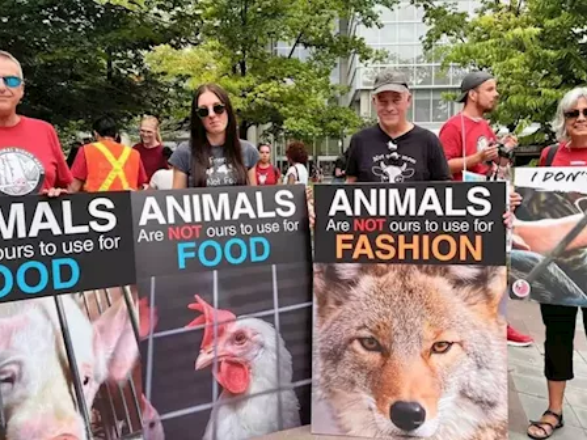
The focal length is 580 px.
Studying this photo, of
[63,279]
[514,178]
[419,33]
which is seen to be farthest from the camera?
[419,33]

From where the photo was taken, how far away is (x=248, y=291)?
9.74 ft

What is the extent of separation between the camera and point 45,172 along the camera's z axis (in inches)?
113

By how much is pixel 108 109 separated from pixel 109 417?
11.3 metres

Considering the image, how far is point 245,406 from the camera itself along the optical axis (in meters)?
3.00

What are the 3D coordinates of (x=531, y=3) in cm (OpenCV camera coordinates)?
(332, -303, 803)

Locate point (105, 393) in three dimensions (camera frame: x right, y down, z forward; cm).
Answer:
(-86, 80, 270)

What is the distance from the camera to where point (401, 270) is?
9.53 ft

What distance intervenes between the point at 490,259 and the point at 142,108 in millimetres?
12592

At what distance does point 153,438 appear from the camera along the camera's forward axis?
284 cm

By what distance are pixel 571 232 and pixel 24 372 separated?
2678 mm

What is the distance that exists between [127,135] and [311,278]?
631 inches

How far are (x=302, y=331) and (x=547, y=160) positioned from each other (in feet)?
5.61

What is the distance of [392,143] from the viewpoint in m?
3.14

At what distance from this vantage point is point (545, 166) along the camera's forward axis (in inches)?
124

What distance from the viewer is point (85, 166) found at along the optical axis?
449 cm

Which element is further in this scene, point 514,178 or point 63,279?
point 514,178

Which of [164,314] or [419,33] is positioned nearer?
[164,314]

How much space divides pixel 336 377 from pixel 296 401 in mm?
268

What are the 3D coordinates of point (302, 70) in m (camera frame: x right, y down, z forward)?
(0.24, -4.12, 16.02)

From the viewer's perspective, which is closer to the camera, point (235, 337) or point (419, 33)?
point (235, 337)

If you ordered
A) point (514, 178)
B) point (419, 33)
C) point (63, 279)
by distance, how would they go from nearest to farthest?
1. point (63, 279)
2. point (514, 178)
3. point (419, 33)

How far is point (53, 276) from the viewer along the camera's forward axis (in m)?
2.58
